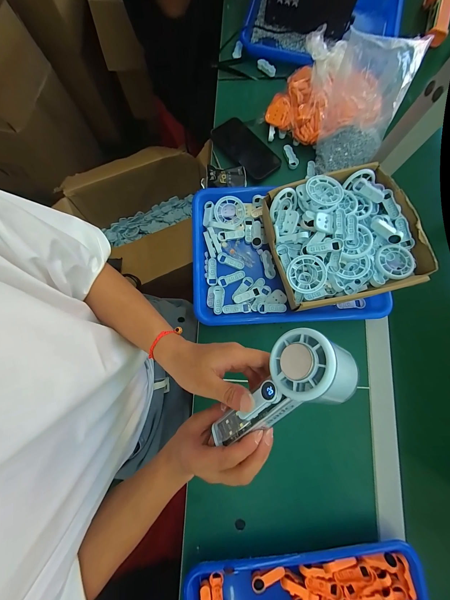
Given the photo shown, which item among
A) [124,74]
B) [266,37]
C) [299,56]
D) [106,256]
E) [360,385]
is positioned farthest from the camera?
[124,74]

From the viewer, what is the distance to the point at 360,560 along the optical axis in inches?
11.99

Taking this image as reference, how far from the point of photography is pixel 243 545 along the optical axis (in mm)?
321

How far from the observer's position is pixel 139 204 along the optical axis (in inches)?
31.44

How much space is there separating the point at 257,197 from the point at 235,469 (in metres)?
0.408

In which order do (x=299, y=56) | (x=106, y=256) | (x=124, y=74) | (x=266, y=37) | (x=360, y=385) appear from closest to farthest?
(x=106, y=256)
(x=360, y=385)
(x=299, y=56)
(x=266, y=37)
(x=124, y=74)

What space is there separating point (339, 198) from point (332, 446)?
386mm

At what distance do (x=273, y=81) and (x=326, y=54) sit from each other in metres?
0.160

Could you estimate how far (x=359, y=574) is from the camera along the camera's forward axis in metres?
0.300

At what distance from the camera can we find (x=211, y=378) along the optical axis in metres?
0.217

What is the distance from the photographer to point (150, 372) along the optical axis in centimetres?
41.6

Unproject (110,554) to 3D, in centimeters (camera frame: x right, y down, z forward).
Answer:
(-13.2, 29.4, 25.5)

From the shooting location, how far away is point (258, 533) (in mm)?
328

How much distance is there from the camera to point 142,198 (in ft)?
2.527

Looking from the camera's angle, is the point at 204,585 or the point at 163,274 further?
the point at 163,274

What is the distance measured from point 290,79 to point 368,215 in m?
0.328

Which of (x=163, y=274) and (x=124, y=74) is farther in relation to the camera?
(x=124, y=74)

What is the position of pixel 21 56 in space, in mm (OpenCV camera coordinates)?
(-681, -813, 755)

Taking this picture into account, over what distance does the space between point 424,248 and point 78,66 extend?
4.642ft

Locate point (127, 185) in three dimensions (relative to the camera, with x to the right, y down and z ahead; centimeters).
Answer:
(-30.4, -35.5, 69.3)

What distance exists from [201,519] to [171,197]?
909 millimetres

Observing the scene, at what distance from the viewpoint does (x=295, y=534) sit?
0.323m
